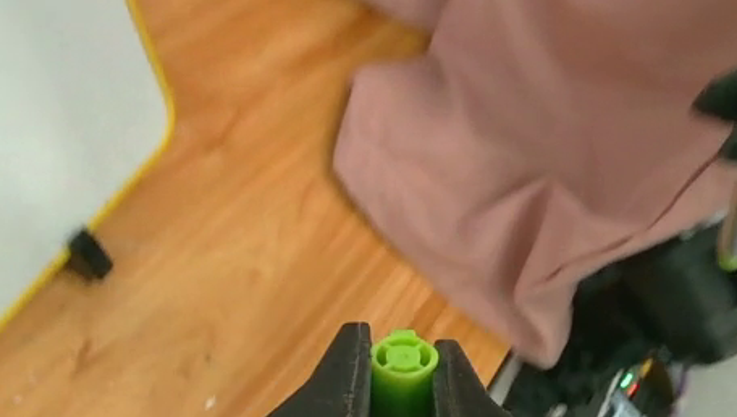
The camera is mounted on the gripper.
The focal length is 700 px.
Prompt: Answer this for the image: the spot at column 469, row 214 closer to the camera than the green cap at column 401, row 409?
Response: no

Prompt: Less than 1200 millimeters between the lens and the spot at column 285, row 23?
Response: yes

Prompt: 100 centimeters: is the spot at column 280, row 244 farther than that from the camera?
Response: no

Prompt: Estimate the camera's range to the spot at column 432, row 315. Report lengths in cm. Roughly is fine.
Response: 49

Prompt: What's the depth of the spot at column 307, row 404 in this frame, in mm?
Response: 99

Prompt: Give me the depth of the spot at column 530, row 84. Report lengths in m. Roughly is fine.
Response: 0.53

